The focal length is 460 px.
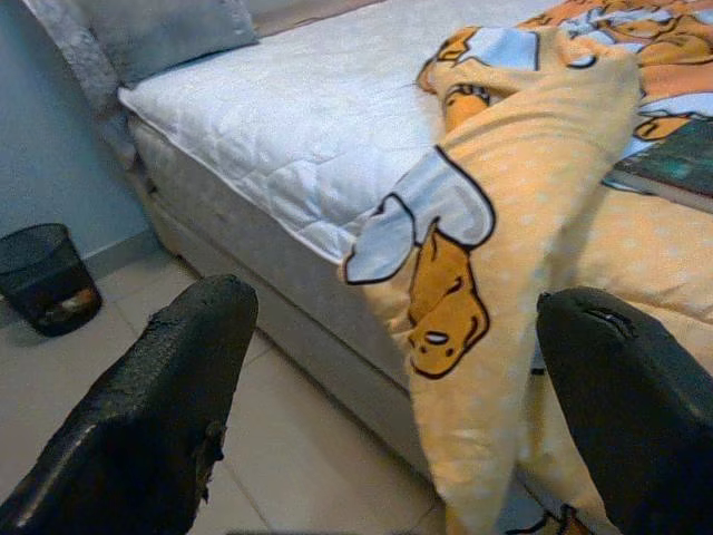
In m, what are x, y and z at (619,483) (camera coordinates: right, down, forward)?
(0.042, 0.034, 0.074)

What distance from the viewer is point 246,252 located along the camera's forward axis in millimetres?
951

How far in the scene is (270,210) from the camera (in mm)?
745

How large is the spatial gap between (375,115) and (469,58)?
0.174 metres

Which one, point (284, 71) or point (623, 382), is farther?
point (284, 71)

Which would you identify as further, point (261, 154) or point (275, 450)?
point (275, 450)

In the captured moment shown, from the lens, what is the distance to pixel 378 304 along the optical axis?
0.526 meters

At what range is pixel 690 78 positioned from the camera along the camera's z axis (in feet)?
1.975

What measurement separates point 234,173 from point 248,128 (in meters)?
0.083

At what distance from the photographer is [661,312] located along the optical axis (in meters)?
0.349

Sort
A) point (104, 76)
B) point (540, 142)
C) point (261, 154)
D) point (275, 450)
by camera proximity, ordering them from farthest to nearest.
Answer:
point (104, 76) > point (275, 450) > point (261, 154) > point (540, 142)

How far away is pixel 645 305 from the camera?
1.168ft

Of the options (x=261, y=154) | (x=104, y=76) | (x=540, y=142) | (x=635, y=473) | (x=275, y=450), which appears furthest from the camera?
(x=104, y=76)

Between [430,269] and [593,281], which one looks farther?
[430,269]

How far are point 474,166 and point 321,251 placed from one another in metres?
0.266

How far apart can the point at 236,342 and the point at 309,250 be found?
60.5 centimetres

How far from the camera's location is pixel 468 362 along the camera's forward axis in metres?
0.384

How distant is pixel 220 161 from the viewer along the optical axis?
839mm

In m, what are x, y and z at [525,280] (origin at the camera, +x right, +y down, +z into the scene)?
(0.131, 0.006, 0.362)

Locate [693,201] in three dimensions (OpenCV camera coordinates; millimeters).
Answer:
(295, -64, 402)

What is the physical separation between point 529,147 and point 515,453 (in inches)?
11.16

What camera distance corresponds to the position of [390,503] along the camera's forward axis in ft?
2.690

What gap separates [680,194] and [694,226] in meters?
0.045
